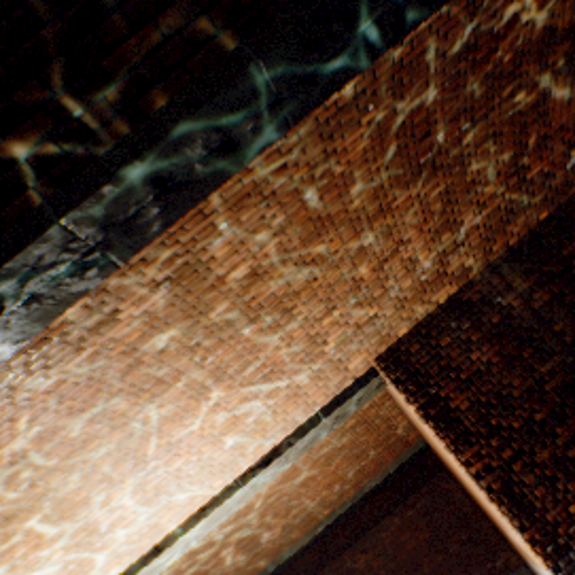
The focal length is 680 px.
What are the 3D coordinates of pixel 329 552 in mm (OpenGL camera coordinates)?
(1086, -6679, -16268)

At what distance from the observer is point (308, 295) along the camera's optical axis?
666 centimetres

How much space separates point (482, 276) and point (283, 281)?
2937 millimetres

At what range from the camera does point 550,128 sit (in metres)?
7.03

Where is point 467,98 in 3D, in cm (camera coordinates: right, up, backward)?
(155, 154, -583)

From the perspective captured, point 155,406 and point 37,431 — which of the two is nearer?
point 37,431

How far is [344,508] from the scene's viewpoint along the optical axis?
12375 mm

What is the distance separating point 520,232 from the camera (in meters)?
7.94

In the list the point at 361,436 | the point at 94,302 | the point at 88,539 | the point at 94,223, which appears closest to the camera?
the point at 94,223

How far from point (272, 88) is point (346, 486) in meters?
9.61

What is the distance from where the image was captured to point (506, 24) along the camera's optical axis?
5.28 meters

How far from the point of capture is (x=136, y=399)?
6205 mm

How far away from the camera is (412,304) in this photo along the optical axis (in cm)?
774

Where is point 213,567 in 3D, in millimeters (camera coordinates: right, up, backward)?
(-1237, -4827, -11365)

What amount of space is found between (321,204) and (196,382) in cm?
215

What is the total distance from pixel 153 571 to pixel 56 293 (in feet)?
18.2

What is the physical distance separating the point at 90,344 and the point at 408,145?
2966 mm

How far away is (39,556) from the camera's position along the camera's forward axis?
711 cm

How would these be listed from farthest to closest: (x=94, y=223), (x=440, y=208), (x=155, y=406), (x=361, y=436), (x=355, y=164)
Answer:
(x=361, y=436) > (x=440, y=208) > (x=155, y=406) > (x=355, y=164) > (x=94, y=223)

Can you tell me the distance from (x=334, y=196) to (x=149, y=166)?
2250 millimetres

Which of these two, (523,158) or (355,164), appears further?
(523,158)

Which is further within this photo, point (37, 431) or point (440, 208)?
point (440, 208)

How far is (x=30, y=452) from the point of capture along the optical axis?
19.0 feet
